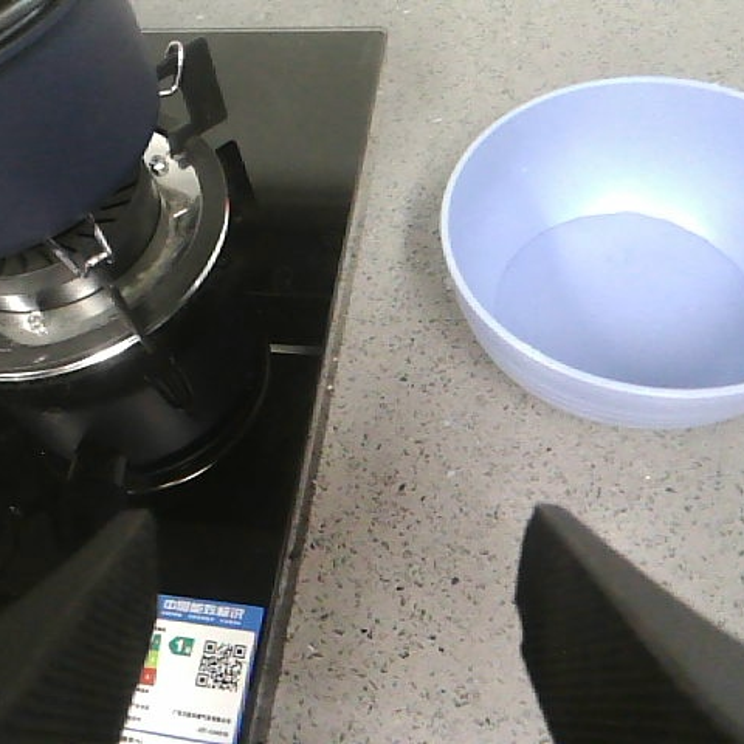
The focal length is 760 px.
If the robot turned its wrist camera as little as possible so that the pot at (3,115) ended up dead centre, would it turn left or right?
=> left
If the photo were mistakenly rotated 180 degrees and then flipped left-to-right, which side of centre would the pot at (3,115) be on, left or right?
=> left
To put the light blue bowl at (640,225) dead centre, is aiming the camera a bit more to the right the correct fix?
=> yes
